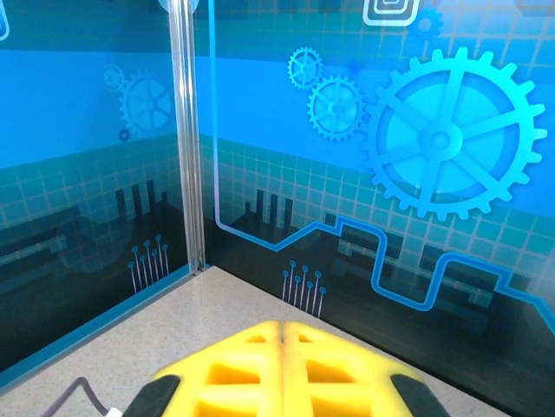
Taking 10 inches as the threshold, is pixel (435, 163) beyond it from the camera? yes
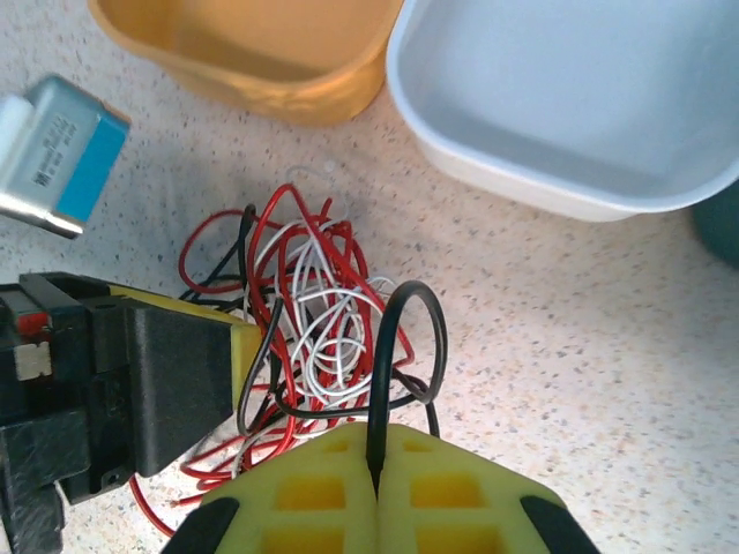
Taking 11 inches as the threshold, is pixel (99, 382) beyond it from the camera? no
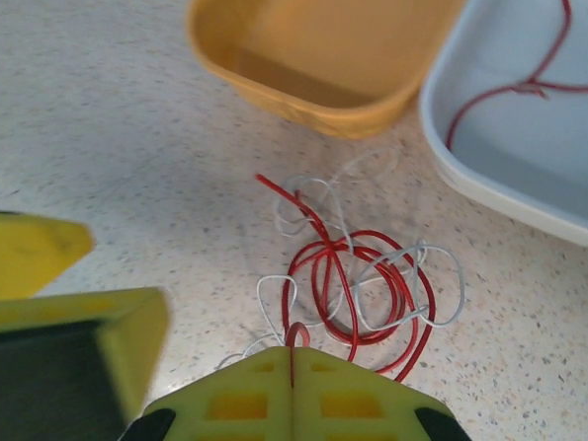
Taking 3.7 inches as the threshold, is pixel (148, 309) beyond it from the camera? yes
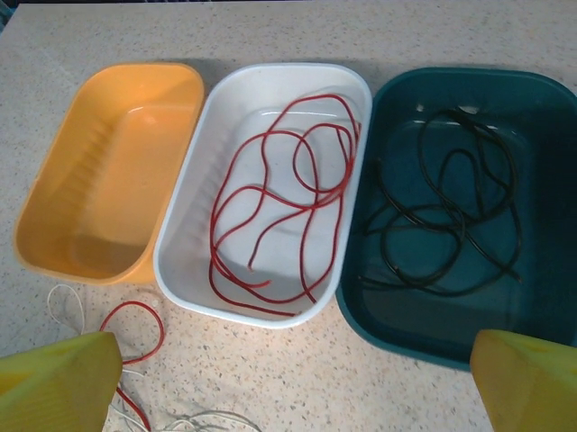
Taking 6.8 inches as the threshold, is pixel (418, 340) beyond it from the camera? yes
